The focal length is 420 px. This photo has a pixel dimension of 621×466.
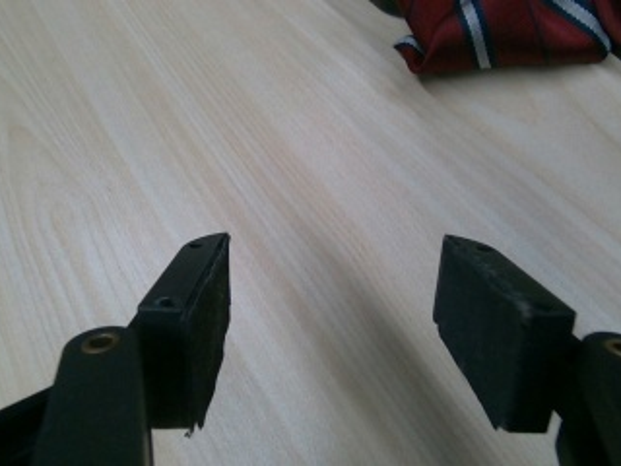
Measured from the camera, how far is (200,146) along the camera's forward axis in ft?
0.561

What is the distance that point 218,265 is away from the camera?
3.52 inches

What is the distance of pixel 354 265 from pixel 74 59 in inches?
6.53

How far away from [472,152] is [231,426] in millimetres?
126

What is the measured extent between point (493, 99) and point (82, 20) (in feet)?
0.636

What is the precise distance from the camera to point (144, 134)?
177mm

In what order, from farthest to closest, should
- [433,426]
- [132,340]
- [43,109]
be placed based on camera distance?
[43,109] > [433,426] > [132,340]

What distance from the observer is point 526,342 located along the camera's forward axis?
70 millimetres

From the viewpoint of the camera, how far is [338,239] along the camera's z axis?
0.151 meters

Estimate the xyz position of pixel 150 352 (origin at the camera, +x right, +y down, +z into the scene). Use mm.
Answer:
(-27, 20, 69)

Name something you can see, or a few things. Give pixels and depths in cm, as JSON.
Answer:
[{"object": "red cloth", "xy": [550, 30], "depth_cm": 14.7}]

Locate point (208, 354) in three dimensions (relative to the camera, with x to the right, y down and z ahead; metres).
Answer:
(-0.020, 0.024, 0.082)

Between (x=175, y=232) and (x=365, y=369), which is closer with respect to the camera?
(x=365, y=369)

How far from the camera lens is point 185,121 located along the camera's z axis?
0.176 metres

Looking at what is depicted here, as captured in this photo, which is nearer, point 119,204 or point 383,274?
point 383,274

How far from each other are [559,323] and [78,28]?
23.3cm

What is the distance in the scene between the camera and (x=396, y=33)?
173mm

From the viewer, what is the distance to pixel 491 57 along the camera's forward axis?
149mm
